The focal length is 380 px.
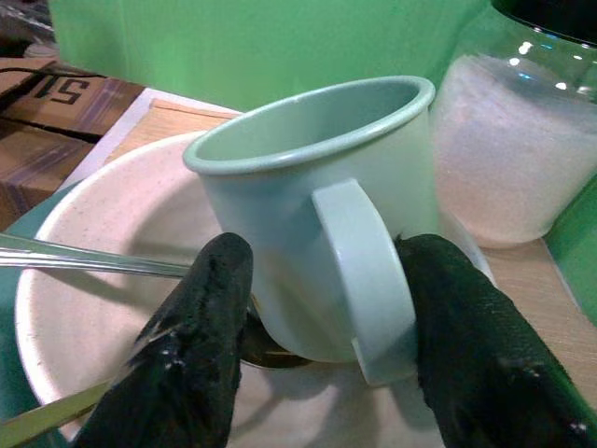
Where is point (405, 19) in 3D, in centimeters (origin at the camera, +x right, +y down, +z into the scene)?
(8.0, -14.9, 28.1)

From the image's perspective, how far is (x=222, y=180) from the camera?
0.328 ft

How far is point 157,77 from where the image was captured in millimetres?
356

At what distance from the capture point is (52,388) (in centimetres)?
9.3

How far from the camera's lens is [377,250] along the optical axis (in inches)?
2.91

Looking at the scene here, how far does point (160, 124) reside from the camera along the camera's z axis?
0.318 metres

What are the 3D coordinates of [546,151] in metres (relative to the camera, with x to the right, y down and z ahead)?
(0.134, -0.036, 0.204)

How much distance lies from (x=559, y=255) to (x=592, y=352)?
0.070 m

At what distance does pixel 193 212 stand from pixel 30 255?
76mm

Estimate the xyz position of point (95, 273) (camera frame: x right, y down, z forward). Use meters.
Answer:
(-0.072, 0.019, 0.134)

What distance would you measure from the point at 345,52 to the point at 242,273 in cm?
26.6

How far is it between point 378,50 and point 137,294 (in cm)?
25.5

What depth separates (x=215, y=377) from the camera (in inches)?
2.50

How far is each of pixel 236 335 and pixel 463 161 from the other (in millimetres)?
201

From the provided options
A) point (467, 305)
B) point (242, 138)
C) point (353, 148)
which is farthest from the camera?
point (242, 138)

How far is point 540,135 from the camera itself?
7.89 inches

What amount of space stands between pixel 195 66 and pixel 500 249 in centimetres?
29.2

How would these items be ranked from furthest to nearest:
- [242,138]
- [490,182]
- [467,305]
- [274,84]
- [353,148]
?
[274,84] → [490,182] → [242,138] → [353,148] → [467,305]

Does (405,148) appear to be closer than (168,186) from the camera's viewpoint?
Yes

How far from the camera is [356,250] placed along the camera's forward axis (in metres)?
0.074

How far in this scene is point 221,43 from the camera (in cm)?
32.3

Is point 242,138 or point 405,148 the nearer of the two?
point 405,148

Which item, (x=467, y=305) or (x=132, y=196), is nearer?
(x=467, y=305)
